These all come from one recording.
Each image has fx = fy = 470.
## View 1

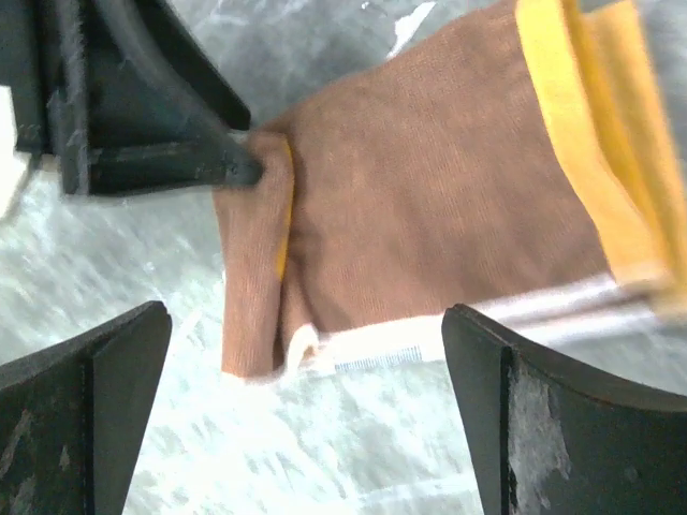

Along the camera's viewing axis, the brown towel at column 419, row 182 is 21.4 cm out.
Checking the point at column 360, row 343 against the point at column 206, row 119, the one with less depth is the point at column 206, row 119.
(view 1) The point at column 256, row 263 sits 23.7 cm from the camera.
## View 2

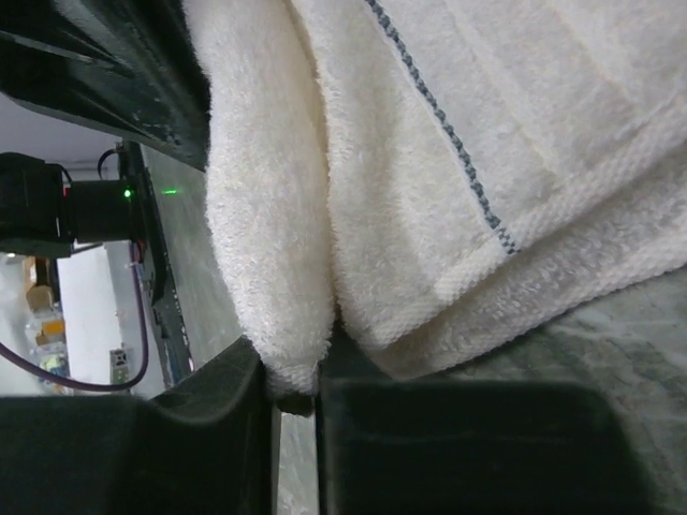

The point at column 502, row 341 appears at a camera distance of 9.8 cm.
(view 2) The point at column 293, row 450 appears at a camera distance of 20.7 cm.
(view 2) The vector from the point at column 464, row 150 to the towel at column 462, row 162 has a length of 0.2 cm.
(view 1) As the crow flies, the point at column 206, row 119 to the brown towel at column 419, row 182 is 9.9 cm.
